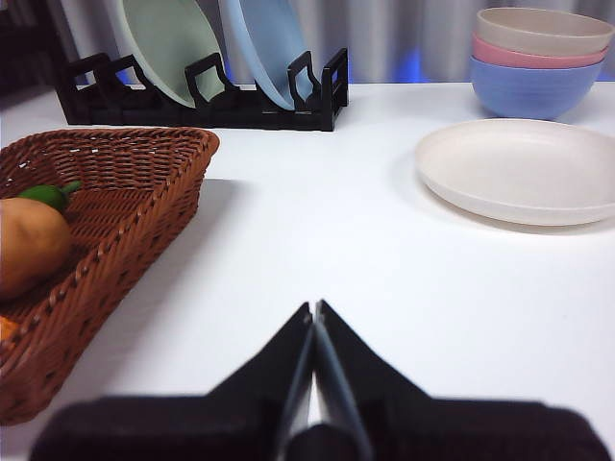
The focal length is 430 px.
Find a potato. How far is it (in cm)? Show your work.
Location: (30, 246)
Edges: (36, 201), (36, 284)
Size in the image = 284 - 201 = 83 px
Actual size: about 5.4 cm
Distance from the camera = focal length * actual size / size in the image = 430 * 5.4 / 83 = 28.0 cm
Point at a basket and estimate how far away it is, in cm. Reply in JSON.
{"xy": [125, 191], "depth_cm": 41.3}
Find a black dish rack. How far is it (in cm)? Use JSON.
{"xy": [202, 96], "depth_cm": 59.0}
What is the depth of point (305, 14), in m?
0.713
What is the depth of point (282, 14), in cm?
61.7
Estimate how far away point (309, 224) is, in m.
0.373
